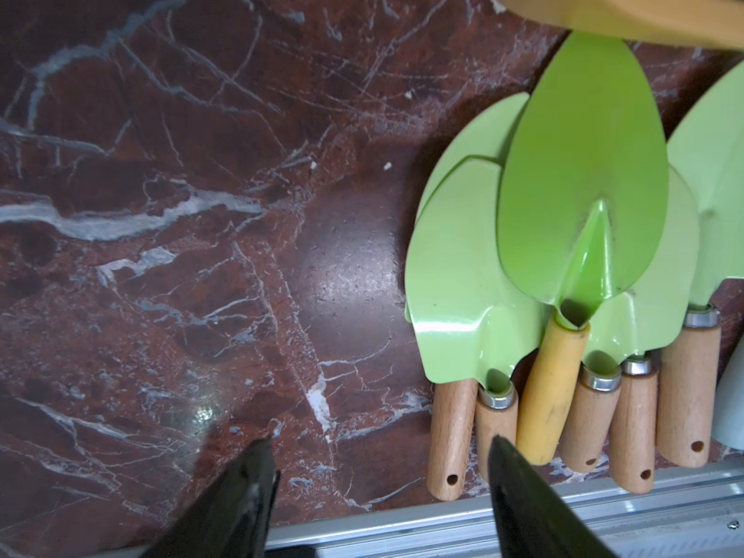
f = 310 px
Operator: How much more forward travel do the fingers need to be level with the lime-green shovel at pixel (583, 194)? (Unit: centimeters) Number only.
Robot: 6.2
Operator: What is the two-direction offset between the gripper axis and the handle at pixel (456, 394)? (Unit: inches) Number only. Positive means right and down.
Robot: 1.6, 1.3
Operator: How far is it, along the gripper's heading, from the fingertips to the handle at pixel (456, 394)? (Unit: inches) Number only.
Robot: 2.2
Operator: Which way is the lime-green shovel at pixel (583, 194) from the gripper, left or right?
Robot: right
